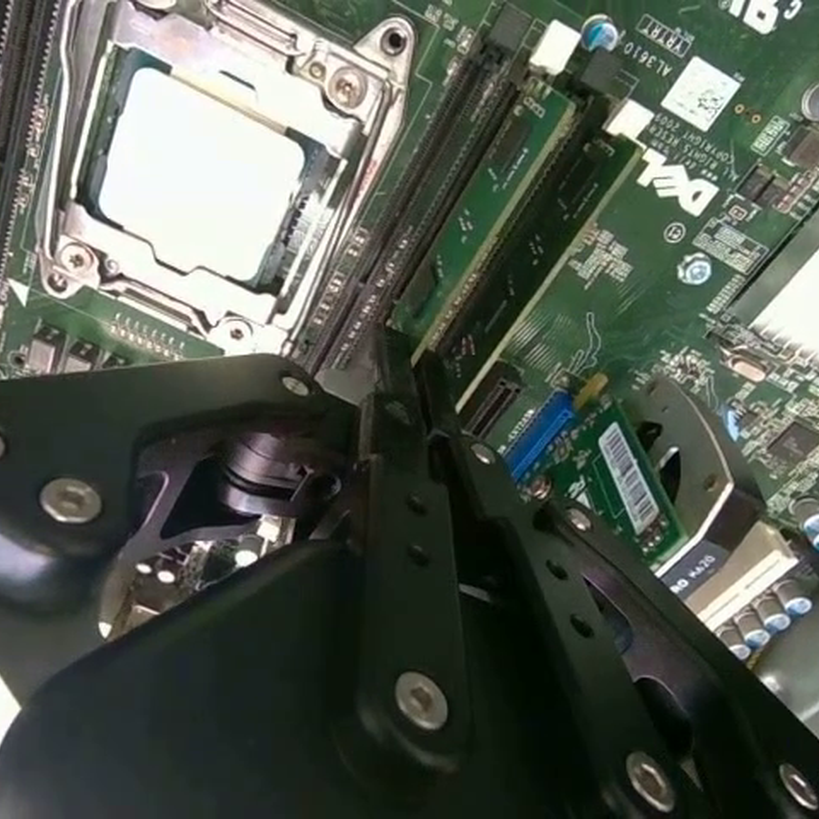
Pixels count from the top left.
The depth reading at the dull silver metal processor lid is 0.161 metres.
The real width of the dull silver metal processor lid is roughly 0.044 metres.
